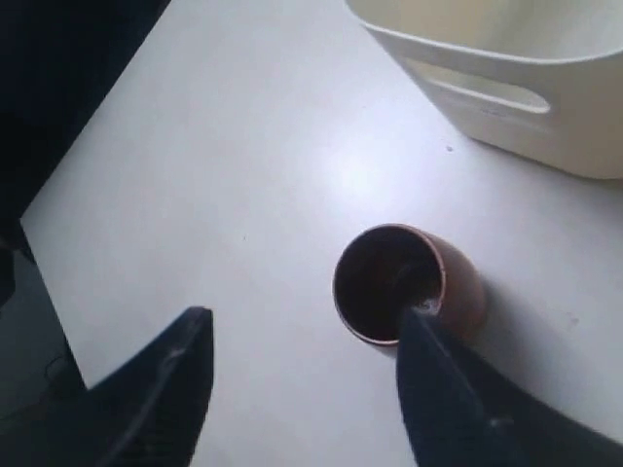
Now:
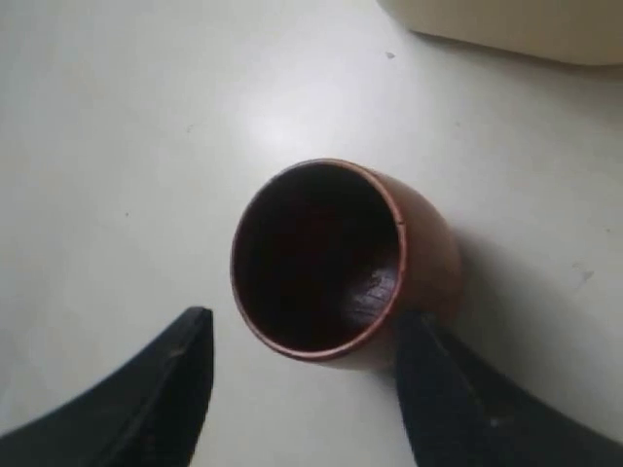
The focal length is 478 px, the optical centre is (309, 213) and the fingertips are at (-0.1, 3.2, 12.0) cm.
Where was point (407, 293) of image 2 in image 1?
[444, 313]
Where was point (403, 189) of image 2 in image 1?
[448, 248]
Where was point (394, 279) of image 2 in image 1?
[436, 306]
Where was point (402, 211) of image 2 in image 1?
[445, 262]
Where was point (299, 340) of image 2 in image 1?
[371, 333]
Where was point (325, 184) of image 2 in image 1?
[396, 239]
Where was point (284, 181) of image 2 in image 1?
[371, 234]
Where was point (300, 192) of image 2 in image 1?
[379, 242]
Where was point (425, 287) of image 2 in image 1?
[456, 312]
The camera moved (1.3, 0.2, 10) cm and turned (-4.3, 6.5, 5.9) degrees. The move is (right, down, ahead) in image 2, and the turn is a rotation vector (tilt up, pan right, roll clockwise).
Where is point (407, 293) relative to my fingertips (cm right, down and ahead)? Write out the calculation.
Same point in image 1: (444, 313)
Lens distortion: small
Without the rotation = (444, 313) rotated by (4.3, -6.5, -5.9) degrees = (393, 263)
Disparity in y = 263 − 293 = -30 px
Pixels from centre = 263 − 213 = 50 px
Depth = (focal length × move down − pixels from centre × move ahead) / disparity = (478 × 0.2 − 50 × 10) / (-30) = (95.6 − 500) / (-30) = -404.4 / (-30) = 13.5 cm
Right of the camera = (x − centre x) × depth / focal length = (407 − 309) × 13.5 / 478 = 2.8 cm
Down from the camera = (y − centre y) × depth / focal length = (293 − 213) × 13.5 / 478 = 2.3 cm
Offset = (right, down, depth) − fingertips = (2.8, 2.3, 13.5) − (-0.1, 3.2, 12.0) = (2.9, -0.9, 1.5) cm
Between the fingers? no
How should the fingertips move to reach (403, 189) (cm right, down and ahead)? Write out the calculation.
Same point in image 1: (448, 248)
Lens distortion: small, but there's too little parallax to triangulate reliably
Depth by eye ≈ 16.7 cm
Right of the camera = (x − centre x) × depth / focal length = (403 − 309) × 16.7 / 478 = 3.3 cm
Down from the camera = (y − centre y) × depth / focal length = (189 − 213) × 16.7 / 478 = -0.8 cm
Offset = (right, down, depth) − fingertips = (3.3, -0.8, 16.7) − (-0.1, 3.2, 12.0) = (3.4, -4.0, 4.7) cm
Between the fingers? no
